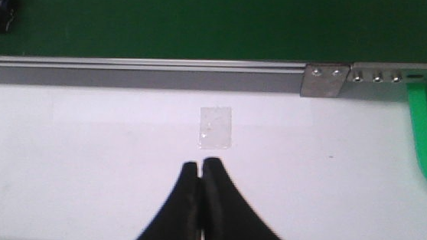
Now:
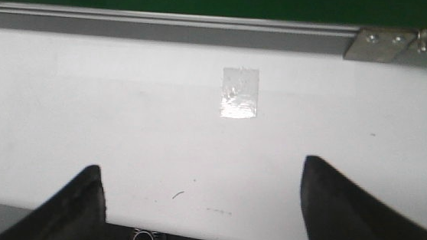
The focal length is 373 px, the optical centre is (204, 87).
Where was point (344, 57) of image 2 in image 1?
[301, 95]
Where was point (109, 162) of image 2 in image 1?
[99, 197]
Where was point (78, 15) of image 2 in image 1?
[76, 64]
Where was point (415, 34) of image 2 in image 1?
[349, 66]
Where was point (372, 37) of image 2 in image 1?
[316, 71]
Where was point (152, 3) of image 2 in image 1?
[139, 51]
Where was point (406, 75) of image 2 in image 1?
[353, 106]
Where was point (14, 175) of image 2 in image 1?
[9, 214]
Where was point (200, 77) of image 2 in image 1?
[180, 117]
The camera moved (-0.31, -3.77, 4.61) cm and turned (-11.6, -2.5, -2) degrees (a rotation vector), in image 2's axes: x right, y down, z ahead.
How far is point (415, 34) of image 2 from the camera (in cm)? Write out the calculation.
In image 1: (349, 66)
Lens distortion: small
Corrected for the turn = (349, 66) rotated by (11.6, 2.5, 2) degrees = (375, -7)
Parallax in y = -7 - 34 = -41 px
Pixels from centre = -7 - 87 = -94 px
Depth = (focal length * move down - pixels from centre * move ahead) / parallax = (373 * (-3.77) - (-94) * 4.61) / (-41) = (-1406.21 - (-433.34)) / (-41) = -972.87 / (-41) = 23.7 cm
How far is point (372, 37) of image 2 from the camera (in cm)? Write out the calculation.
In image 1: (316, 71)
Lens distortion: small
Corrected for the turn = (316, 71) rotated by (11.6, 2.5, 2) degrees = (339, -3)
Parallax in y = -3 - 37 = -40 px
Pixels from centre = -3 - 87 = -90 px
Depth = (focal length * move down - pixels from centre * move ahead) / parallax = (373 * (-3.77) - (-90) * 4.61) / (-40) = (-1406.21 - (-414.9)) / (-40) = -991.31 / (-40) = 24.8 cm
